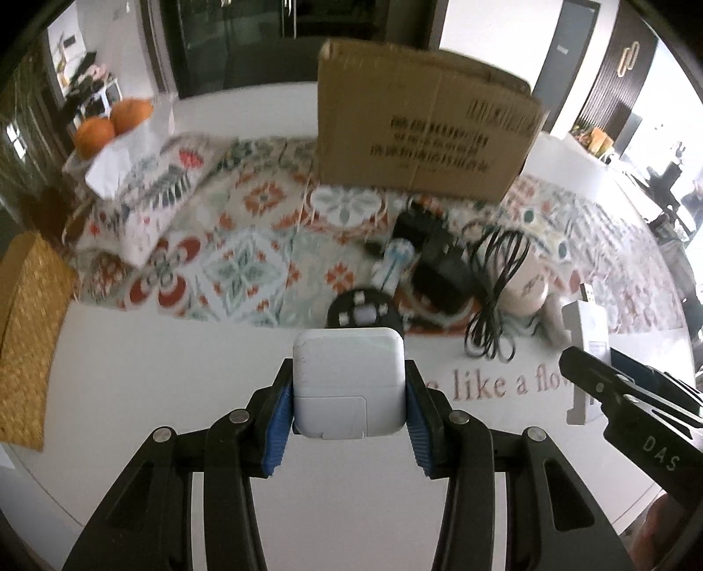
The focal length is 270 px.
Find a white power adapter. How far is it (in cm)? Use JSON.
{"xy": [347, 373], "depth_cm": 9.5}
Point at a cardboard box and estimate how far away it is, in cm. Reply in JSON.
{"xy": [406, 120], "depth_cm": 20.5}
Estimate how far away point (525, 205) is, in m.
0.311
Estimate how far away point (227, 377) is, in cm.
19.2
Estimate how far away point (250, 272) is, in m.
0.235
